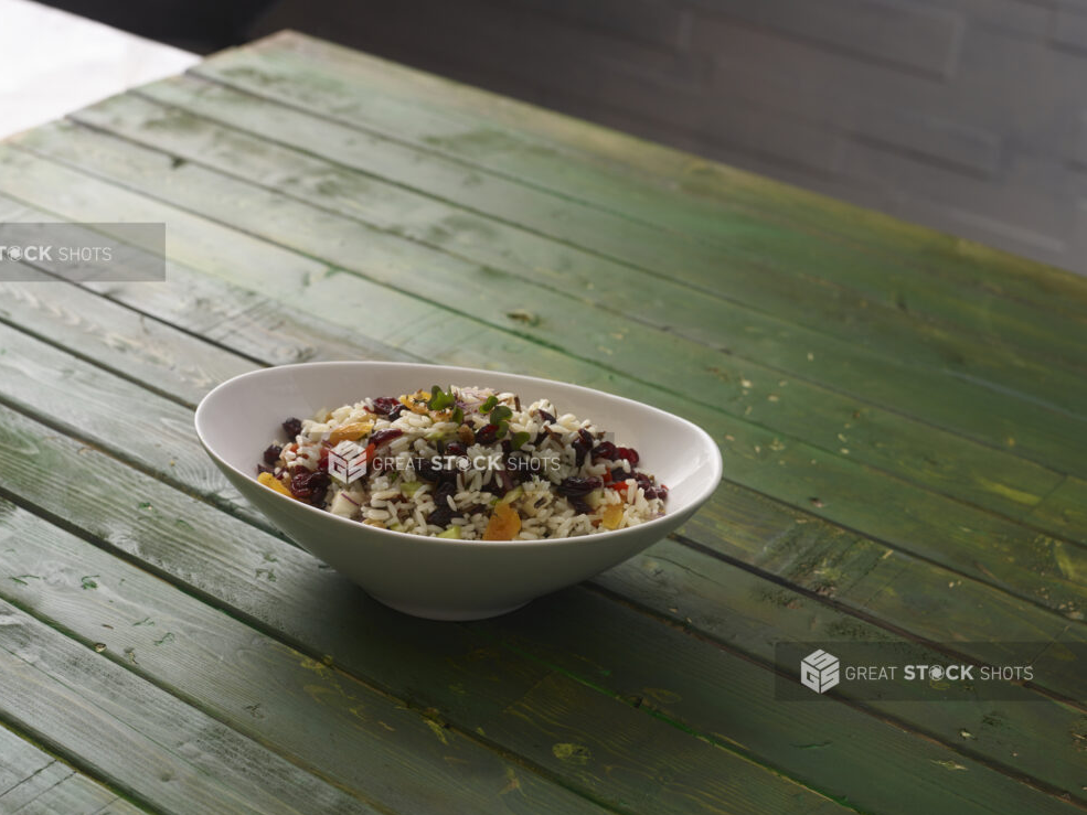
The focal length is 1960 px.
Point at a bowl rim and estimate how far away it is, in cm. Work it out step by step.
Location: (470, 371)
Edge pixels: (196, 411), (722, 479)
Size in pixels = √((722 - 196)² + (479 - 411)²) = 530 px
Real size ≈ 22.9 cm
Depth = focal length · real size / size in pixels = 1960 · 22.9 / 530 = 84.7 cm
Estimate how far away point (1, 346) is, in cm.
103.6
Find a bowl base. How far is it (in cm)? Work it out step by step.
Location: (447, 610)
Edge pixels: (368, 596), (524, 606)
Size in pixels = √((524 - 368)² + (606 - 596)²) = 156 px
Real size ≈ 6.8 cm
Depth = focal length · real size / size in pixels = 1960 · 6.8 / 156 = 85.4 cm
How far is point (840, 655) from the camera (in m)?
0.854
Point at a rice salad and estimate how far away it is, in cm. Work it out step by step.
Location: (460, 468)
Edge pixels: (264, 452), (664, 490)
Size in pixels = √((664 - 264)² + (490 - 452)²) = 402 px
Real size ≈ 16.9 cm
Depth = focal length · real size / size in pixels = 1960 · 16.9 / 402 = 82.4 cm
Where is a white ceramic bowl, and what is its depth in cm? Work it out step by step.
Location: (437, 558)
Edge pixels: (208, 451), (703, 503)
Size in pixels = √((703 - 208)² + (503 - 451)²) = 498 px
Real size ≈ 21.3 cm
Depth = focal length · real size / size in pixels = 1960 · 21.3 / 498 = 83.8 cm
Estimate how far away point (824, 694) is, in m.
0.833
